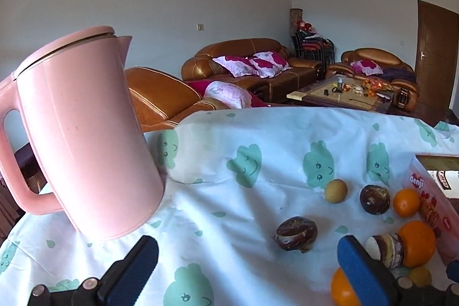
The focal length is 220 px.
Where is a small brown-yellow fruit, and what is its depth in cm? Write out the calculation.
Position in the image: (336, 190)
Edge pixels: (336, 179), (336, 203)
Apparent size = 203 - 179 = 24 px
Actual size ≈ 2.7 cm
Distance = focal length · actual size / apparent size = 220 · 2.7 / 24 = 24.8 cm
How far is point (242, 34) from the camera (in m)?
2.82
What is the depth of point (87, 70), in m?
0.13
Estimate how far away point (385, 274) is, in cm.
6.7
